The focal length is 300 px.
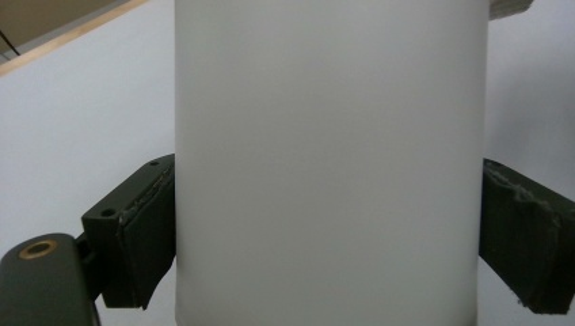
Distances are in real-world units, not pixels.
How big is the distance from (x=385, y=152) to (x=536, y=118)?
190 mm

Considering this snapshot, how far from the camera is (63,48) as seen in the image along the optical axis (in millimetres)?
338

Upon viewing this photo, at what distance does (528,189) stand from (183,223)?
0.086 metres

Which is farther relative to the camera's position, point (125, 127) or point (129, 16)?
point (129, 16)

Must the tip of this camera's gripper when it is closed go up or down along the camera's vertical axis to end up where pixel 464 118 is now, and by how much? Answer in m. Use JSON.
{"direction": "up", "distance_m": 0.017}

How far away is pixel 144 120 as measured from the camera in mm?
235

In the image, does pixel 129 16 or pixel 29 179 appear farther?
pixel 129 16

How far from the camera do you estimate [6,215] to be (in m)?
0.190

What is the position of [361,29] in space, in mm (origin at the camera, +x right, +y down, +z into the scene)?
(14, -26, 57)

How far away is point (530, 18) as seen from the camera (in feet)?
0.848

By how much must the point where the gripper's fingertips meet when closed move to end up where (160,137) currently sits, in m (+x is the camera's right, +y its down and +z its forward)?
(-0.104, -0.026, 0.106)

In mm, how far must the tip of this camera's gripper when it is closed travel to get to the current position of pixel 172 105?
176

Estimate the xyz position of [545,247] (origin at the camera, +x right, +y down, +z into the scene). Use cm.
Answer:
(5.6, 1.8, 6.4)

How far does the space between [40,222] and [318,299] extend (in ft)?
0.657

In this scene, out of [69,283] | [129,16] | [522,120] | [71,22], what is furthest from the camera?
[71,22]

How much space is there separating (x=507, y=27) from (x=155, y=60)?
327 mm

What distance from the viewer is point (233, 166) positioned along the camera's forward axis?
6.5cm

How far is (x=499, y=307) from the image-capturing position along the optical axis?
0.125 m

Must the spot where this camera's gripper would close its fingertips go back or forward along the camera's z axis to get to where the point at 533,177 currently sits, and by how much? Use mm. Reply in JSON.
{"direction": "forward", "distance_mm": 49}

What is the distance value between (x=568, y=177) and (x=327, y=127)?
0.579ft

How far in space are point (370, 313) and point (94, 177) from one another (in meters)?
0.206

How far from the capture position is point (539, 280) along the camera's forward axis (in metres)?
0.066

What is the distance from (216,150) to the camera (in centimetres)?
6.7

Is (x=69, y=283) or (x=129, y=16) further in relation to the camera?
(x=129, y=16)

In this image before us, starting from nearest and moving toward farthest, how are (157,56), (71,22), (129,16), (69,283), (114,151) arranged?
1. (69,283)
2. (114,151)
3. (157,56)
4. (129,16)
5. (71,22)

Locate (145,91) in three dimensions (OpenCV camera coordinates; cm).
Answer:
(-12.6, -6.4, 26.0)

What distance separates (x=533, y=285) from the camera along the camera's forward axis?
67 millimetres
